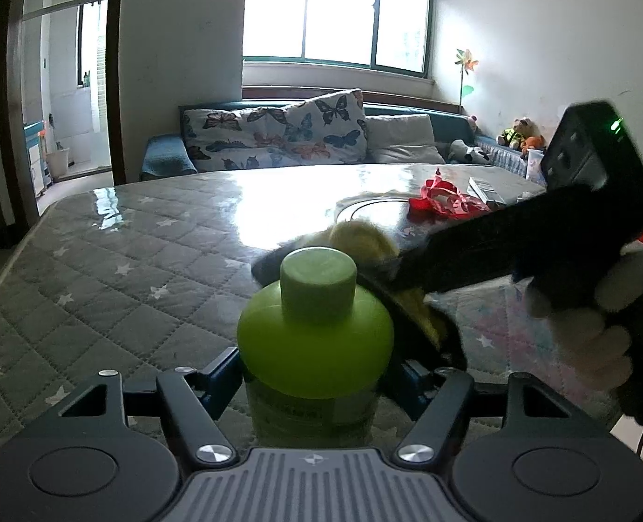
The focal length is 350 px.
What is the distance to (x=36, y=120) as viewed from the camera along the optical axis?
2.67 metres

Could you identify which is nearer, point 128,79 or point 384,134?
point 128,79

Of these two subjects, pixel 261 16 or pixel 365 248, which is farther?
pixel 261 16

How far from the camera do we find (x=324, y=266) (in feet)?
0.38

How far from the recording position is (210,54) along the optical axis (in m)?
1.74

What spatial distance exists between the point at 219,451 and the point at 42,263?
0.42m

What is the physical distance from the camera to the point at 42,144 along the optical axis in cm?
242.2

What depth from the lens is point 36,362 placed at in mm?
202

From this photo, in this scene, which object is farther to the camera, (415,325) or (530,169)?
(530,169)

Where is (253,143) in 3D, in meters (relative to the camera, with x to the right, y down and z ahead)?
(-0.376, -0.660, 1.833)

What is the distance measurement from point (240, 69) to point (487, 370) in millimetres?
2158

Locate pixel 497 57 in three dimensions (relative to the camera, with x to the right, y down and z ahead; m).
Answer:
(1.468, -1.702, 2.251)

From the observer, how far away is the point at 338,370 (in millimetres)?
107

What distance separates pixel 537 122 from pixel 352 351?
281.5 centimetres

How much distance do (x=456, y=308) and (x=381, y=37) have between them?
331.6 centimetres

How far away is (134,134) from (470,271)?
84.11 inches

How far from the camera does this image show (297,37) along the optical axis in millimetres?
2541

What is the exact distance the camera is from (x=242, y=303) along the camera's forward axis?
30.0 cm

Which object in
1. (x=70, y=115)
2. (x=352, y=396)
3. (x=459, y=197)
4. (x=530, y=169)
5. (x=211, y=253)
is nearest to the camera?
(x=352, y=396)

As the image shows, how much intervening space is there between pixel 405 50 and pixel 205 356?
3.57 m

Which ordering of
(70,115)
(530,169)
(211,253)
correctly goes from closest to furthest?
(211,253) < (530,169) < (70,115)

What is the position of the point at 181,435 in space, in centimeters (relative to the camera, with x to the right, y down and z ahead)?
(-3.2, 4.0, 6.7)

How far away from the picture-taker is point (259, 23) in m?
2.37
